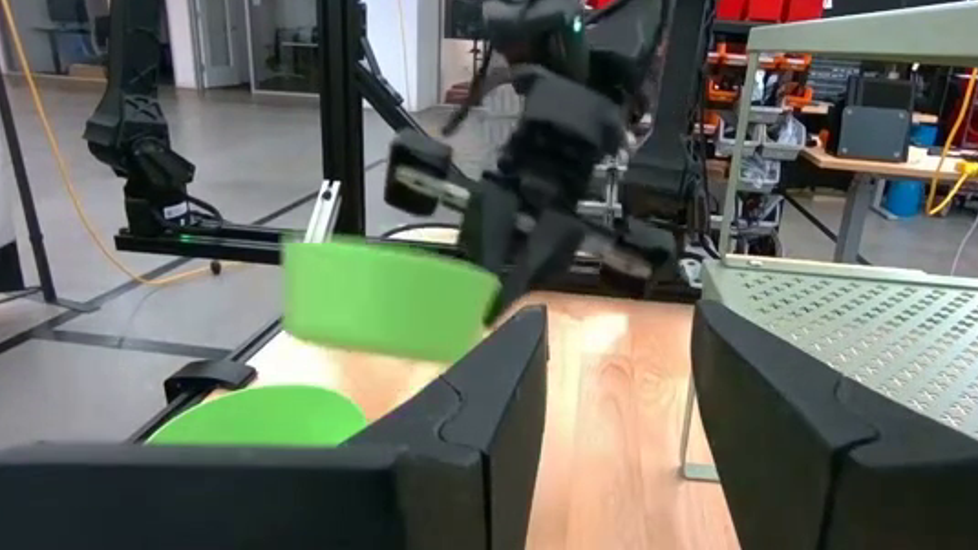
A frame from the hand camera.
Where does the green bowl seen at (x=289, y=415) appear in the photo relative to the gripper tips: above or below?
below
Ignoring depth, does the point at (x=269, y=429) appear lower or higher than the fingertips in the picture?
lower
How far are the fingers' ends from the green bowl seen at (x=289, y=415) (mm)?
roughly 349mm
